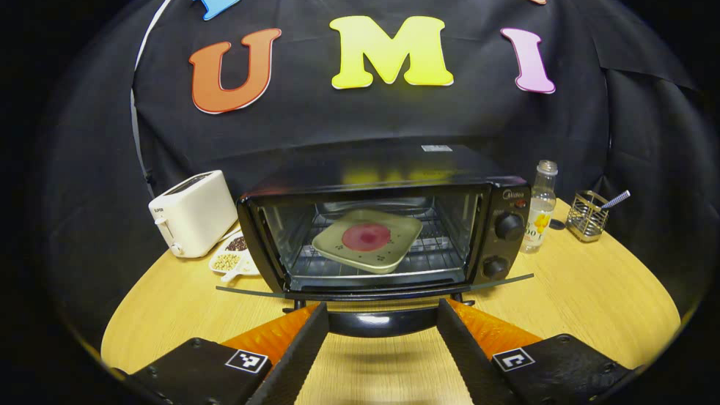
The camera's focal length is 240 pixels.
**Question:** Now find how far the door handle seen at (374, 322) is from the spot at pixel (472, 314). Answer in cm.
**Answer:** About 6.4 centimetres

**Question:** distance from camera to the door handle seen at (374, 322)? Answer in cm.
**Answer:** About 13.6 centimetres

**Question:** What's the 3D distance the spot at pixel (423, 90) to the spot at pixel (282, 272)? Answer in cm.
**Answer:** About 59.6 centimetres

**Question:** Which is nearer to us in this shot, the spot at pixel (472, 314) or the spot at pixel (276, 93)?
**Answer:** The spot at pixel (472, 314)

